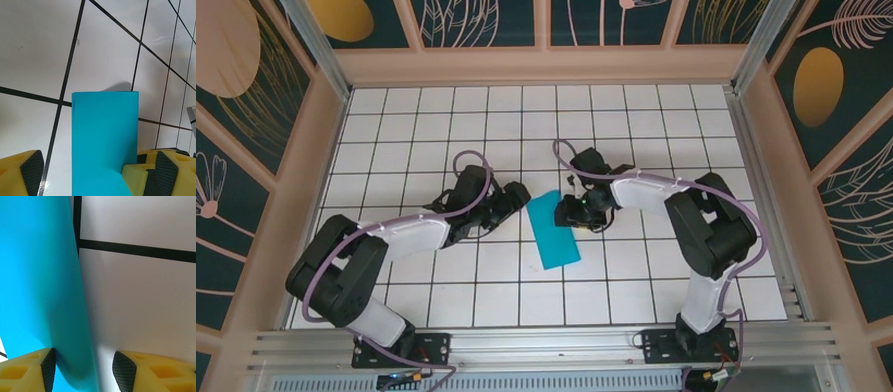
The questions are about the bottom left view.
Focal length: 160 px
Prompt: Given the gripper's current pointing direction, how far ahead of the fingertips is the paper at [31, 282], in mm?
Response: approximately 9 mm

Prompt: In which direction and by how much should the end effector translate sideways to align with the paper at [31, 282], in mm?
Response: 29 mm left

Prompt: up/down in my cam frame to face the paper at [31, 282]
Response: up

